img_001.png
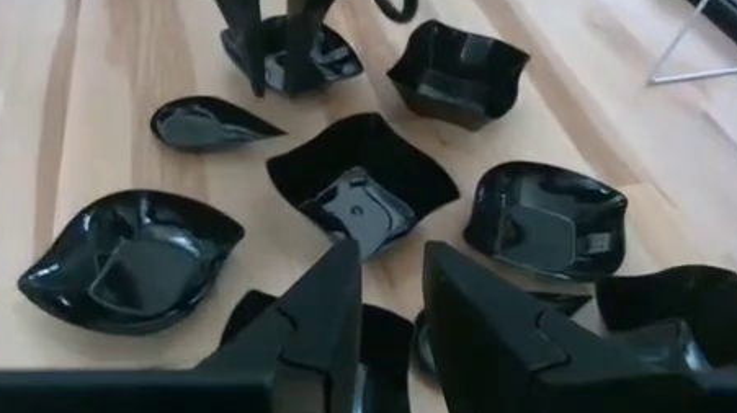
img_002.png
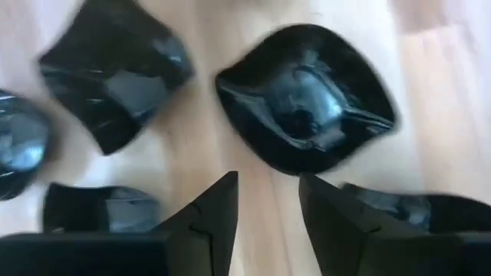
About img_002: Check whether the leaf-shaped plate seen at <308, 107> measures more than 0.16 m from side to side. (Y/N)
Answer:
N.
